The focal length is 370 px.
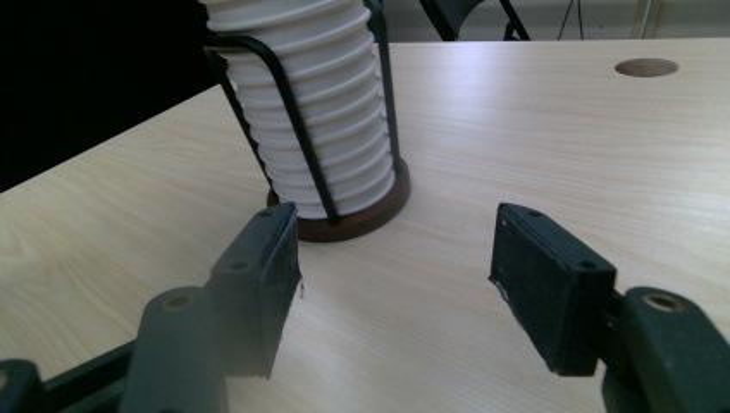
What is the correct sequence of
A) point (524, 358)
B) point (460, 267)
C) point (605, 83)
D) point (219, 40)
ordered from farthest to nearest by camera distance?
point (605, 83) > point (460, 267) > point (219, 40) > point (524, 358)

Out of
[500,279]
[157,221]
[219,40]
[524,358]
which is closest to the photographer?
[500,279]

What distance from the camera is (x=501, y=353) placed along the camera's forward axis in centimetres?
16.5

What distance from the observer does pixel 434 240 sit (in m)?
0.229

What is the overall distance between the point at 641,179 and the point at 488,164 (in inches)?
3.75

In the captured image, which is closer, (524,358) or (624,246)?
(524,358)

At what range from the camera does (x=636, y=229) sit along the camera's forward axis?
0.669 ft

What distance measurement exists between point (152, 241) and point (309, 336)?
0.550 feet

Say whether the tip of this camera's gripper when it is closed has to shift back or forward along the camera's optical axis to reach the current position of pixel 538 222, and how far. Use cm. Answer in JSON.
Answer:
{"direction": "back", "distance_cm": 2.3}

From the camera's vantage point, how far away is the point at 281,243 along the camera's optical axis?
0.282 ft

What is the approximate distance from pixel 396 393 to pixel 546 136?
230 millimetres

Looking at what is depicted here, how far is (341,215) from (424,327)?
9.2cm

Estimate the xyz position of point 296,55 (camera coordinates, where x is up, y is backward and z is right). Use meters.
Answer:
(0.074, -0.183, -0.033)

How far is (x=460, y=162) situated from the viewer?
289 mm

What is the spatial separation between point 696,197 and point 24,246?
1.614ft

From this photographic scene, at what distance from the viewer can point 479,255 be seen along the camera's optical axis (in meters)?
0.212

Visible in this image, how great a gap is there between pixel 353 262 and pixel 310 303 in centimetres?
3.6

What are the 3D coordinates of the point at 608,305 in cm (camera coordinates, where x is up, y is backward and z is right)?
(-1.9, -7.1, 4.7)

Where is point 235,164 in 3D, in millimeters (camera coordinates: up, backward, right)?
(41, -359, -124)

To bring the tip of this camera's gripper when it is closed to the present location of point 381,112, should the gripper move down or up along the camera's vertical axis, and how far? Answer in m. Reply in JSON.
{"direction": "up", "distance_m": 0.067}

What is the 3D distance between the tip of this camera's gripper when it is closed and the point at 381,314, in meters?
0.094

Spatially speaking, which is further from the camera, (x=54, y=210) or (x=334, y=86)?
(x=54, y=210)

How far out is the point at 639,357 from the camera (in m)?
0.058

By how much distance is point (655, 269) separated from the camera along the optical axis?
0.183 meters

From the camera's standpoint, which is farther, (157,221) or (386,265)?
(157,221)

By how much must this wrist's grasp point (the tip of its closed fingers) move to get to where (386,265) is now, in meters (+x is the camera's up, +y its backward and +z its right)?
(-0.026, -0.107, 0.005)

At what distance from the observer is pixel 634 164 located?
0.814ft
